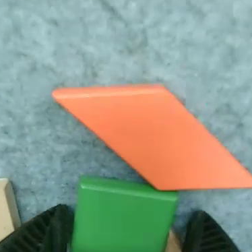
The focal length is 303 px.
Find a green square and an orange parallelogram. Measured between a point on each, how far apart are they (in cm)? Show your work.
Green square: pixel (122, 225), depth ≈ 11.0 cm
Orange parallelogram: pixel (155, 137), depth ≈ 9.7 cm
Gap across the image ≈ 3.3 cm
Depth gap = 11.0 - 9.7 = 1.3 cm
Distance = sqrt(gap across the image^2 + depth gap^2) = sqrt(3.3^2 + 1.3^2) = 3.5 cm
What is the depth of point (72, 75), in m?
0.10
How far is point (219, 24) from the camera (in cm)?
9.2
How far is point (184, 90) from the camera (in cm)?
10.0
